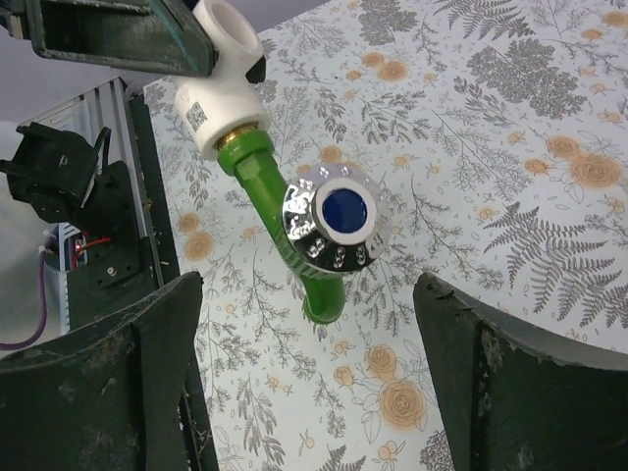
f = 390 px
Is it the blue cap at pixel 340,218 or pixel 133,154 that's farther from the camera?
pixel 133,154
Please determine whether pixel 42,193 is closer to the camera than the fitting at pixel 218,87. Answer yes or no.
No
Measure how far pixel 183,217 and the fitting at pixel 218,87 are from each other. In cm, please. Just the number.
35.7
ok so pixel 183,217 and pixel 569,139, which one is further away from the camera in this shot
pixel 183,217
